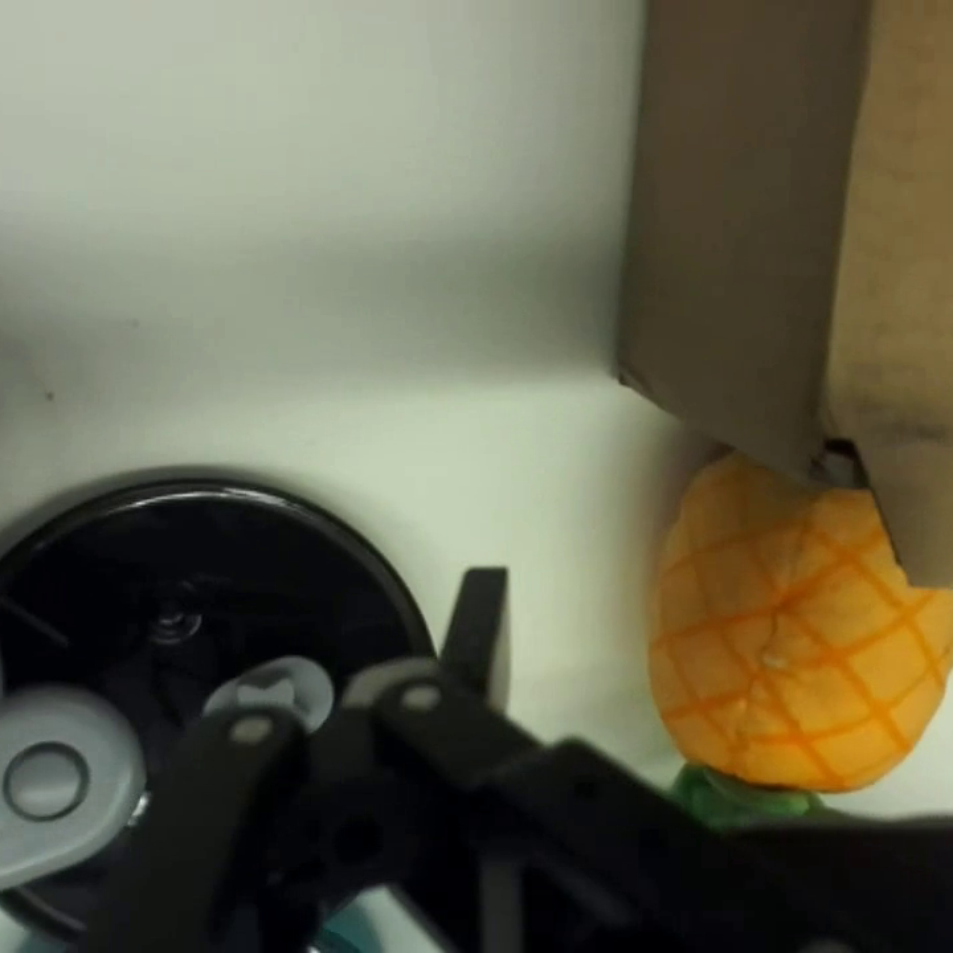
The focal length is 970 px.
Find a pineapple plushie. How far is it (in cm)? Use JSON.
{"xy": [800, 647], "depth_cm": 22.5}
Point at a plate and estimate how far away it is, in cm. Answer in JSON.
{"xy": [283, 583], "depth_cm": 24.2}
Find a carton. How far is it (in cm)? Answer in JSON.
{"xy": [944, 319], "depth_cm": 16.7}
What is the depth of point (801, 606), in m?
0.224
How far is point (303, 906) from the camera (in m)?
0.113
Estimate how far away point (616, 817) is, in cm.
8.8
